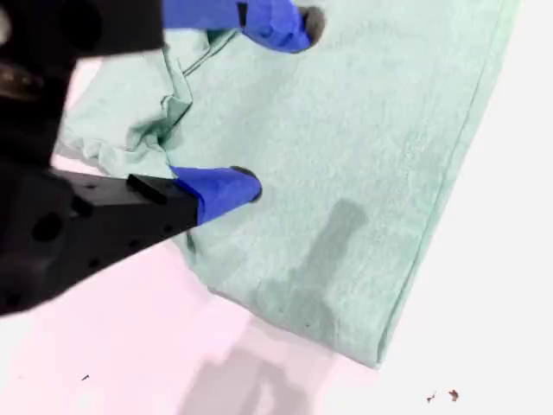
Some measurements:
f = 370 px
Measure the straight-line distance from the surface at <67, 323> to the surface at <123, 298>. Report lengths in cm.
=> Around 4.4 cm.
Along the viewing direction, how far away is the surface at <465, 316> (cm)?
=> Maybe 12.3 cm.
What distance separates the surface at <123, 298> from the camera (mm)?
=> I'd estimate 209 mm.
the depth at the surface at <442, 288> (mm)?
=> I'd say 128 mm.
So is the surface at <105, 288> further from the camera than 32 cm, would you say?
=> No
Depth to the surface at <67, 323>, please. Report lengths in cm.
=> Around 22.2 cm.
